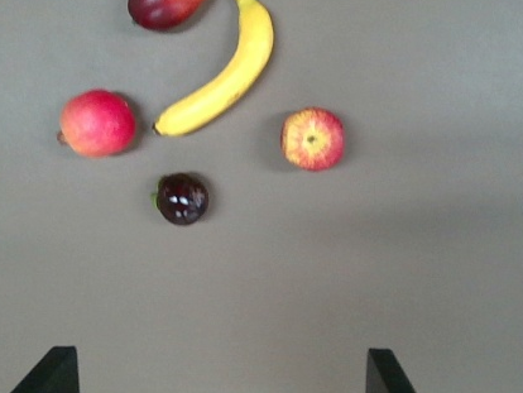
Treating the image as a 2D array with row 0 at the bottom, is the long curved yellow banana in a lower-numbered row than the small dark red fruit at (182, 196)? no
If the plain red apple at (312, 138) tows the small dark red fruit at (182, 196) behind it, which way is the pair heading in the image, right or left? right
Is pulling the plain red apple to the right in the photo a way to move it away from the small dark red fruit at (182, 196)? yes
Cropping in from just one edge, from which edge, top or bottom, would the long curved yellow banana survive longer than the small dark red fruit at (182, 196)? bottom
